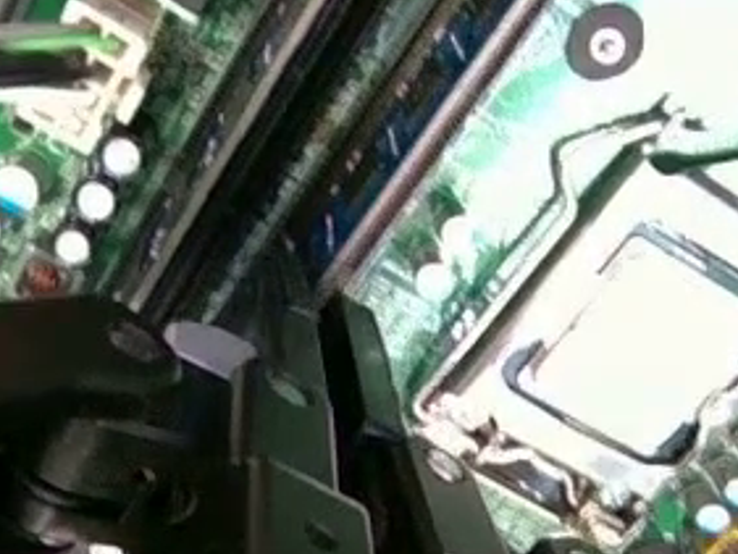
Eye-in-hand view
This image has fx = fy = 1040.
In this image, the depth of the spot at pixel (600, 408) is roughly 19.3 cm.
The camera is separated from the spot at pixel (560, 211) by 18.1 cm.
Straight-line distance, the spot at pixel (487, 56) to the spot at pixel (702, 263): 5.4 cm.
